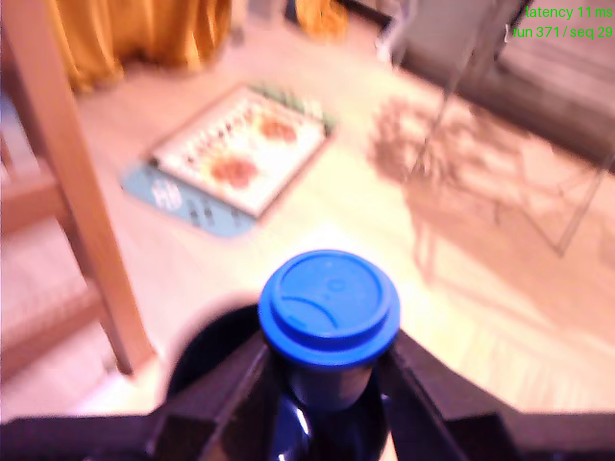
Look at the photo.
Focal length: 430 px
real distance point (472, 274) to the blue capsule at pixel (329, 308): 1.29 m
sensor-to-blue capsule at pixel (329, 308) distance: 0.10 m
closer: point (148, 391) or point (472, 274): point (148, 391)
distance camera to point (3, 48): 0.26 m
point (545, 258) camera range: 1.42 m
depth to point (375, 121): 1.76 m
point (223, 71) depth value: 1.75 m
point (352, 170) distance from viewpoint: 1.51 m
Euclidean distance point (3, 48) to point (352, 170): 1.30 m
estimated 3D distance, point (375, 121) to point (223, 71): 0.64 m
